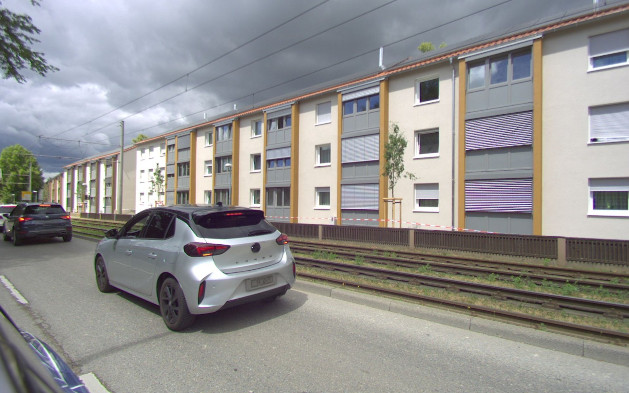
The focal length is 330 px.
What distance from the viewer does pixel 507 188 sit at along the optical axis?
44.6 feet

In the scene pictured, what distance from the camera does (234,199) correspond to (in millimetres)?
26126

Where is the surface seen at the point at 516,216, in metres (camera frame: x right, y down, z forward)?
(8.45, 0.84, 13.37)

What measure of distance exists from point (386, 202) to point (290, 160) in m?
7.47

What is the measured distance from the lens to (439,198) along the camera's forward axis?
1583 centimetres

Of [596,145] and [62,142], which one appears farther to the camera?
[62,142]

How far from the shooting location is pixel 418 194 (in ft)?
54.8

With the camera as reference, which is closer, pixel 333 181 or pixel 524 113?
pixel 524 113

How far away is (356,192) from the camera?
1840 centimetres

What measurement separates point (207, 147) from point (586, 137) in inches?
1060

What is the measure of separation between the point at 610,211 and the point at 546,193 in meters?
2.00

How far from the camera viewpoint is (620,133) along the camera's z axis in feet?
38.7

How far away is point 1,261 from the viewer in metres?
9.22

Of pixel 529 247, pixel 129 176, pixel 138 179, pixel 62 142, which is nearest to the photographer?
pixel 529 247

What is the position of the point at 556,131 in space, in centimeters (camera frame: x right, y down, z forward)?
(972, -247, 1289)

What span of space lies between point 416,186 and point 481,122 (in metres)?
4.17

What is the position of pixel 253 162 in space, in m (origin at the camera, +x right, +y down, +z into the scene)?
(-4.41, -2.52, 25.82)

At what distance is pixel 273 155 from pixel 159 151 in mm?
19552

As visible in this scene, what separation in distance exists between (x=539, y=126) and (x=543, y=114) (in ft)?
2.39

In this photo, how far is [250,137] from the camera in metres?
25.7

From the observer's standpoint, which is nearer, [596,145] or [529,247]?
[529,247]

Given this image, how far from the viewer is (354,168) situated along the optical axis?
1865cm

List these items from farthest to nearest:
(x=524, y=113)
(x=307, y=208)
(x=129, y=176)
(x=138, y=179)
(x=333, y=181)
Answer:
(x=129, y=176), (x=138, y=179), (x=307, y=208), (x=333, y=181), (x=524, y=113)
